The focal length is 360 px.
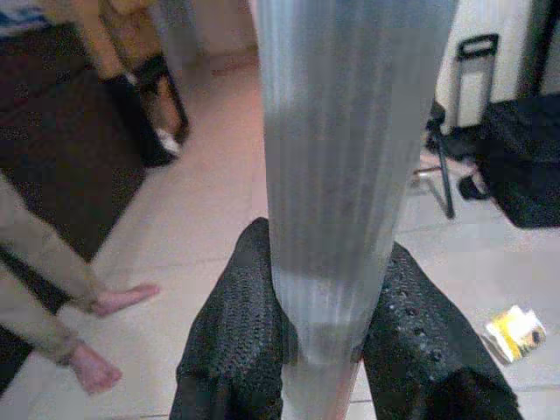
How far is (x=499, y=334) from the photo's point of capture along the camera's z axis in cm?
79.7

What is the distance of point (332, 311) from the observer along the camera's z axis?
6.2 cm

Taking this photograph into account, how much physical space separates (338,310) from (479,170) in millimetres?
1363

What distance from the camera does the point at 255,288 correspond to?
7.0 cm

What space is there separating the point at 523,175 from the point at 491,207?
0.212m

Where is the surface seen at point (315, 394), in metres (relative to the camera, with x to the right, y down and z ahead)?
(0.008, 0.047, 0.088)

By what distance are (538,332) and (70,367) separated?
4.081ft

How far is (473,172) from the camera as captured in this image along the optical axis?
4.170 feet

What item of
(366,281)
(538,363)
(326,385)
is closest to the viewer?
(366,281)

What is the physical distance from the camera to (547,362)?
78.6 cm

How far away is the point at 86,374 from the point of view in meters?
0.955

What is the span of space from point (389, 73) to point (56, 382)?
1250 mm

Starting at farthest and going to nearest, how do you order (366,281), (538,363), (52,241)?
(52,241), (538,363), (366,281)

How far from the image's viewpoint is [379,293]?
0.225ft

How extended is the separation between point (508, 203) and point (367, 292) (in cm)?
121.2

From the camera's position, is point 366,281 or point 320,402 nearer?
point 366,281

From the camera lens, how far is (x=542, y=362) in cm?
78.8

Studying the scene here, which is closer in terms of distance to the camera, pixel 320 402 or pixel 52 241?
pixel 320 402

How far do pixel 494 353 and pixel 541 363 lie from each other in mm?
90

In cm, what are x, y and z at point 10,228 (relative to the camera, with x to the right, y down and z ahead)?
(-73.3, 5.7, 95.1)

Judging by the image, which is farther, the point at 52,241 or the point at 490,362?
the point at 52,241

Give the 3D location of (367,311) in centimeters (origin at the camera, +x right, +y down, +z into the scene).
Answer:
(1.6, 2.0, 6.6)

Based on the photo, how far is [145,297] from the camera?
3.850 ft
